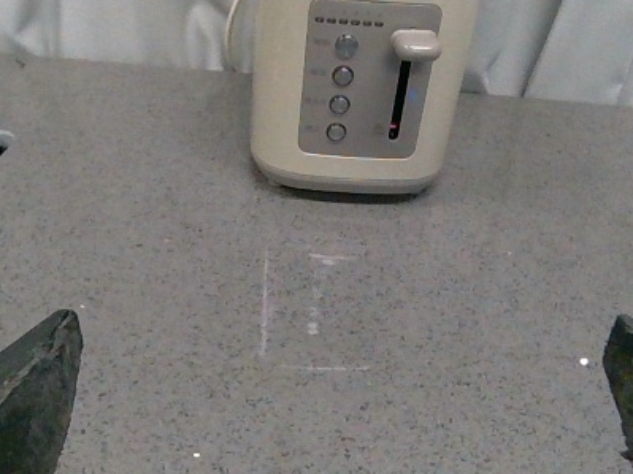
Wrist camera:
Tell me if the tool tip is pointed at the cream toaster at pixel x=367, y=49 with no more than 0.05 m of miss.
no

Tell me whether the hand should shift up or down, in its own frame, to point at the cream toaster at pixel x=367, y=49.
down

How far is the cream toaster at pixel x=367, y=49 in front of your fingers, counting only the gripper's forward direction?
13.4 in

